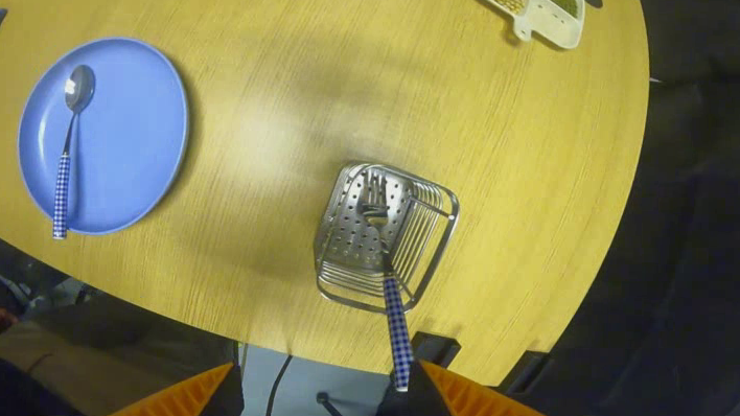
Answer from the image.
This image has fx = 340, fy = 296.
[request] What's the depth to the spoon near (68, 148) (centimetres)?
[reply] Approximately 22.9 centimetres
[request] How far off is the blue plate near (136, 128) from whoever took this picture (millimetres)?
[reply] Approximately 257 millimetres
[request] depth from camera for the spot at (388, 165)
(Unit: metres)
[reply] Approximately 0.314 metres
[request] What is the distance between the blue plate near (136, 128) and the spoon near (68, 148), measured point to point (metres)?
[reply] Approximately 0.078 metres
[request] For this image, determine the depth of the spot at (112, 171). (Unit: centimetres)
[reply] Approximately 25.9 centimetres
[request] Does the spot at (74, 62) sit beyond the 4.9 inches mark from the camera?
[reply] Yep
